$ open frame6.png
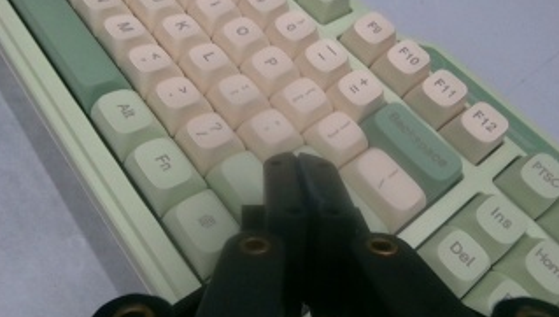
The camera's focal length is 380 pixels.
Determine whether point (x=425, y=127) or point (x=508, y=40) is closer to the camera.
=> Point (x=425, y=127) is closer.
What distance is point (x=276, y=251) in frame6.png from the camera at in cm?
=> About 7.0 centimetres from the camera.
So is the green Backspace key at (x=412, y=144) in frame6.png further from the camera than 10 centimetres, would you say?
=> yes
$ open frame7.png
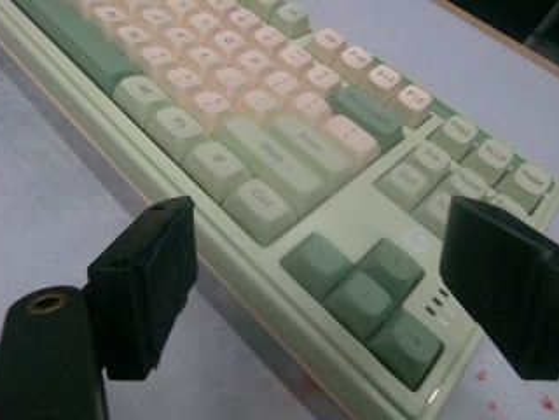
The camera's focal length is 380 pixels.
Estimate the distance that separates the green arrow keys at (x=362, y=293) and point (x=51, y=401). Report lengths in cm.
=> I'd say 9.1 centimetres.
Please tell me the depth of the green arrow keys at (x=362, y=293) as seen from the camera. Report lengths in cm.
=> The green arrow keys at (x=362, y=293) sits about 12.1 centimetres away.
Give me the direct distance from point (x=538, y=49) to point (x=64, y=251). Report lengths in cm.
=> The distance is about 168.8 centimetres.
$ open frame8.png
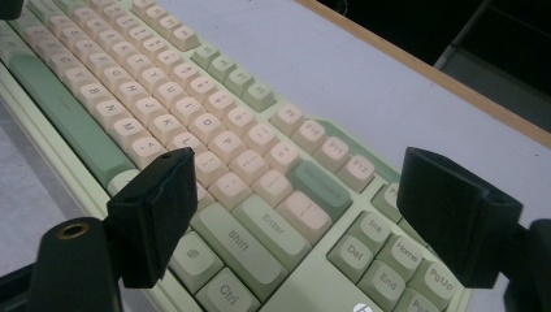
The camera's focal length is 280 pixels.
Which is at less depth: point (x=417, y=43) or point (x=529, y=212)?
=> That would be point (x=529, y=212).
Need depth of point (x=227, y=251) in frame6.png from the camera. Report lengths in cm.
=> The depth is 7.0 centimetres.
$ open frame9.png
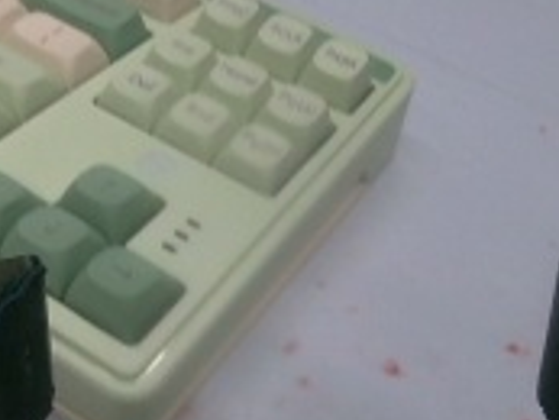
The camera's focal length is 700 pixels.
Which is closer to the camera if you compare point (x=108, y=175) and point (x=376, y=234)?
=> Point (x=108, y=175), I think.
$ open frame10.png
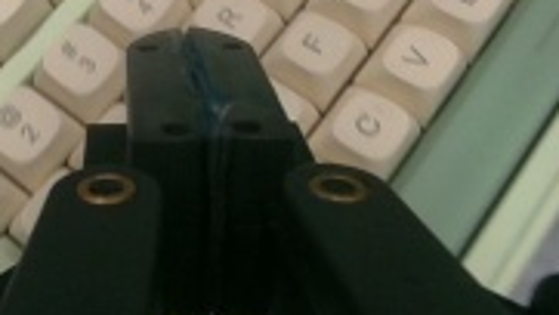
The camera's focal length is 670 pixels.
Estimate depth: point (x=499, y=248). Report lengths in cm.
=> Its depth is about 14.1 centimetres.
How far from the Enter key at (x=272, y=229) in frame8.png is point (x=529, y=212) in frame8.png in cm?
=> They're about 24.0 centimetres apart.
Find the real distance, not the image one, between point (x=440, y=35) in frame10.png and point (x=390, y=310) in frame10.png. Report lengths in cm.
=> Roughly 9.6 centimetres.
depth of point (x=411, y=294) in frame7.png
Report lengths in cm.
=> Depth: 13.2 centimetres.
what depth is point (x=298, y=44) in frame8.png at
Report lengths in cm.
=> Roughly 33.9 centimetres.
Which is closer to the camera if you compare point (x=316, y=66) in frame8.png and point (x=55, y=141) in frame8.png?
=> Point (x=55, y=141) in frame8.png sits closer.
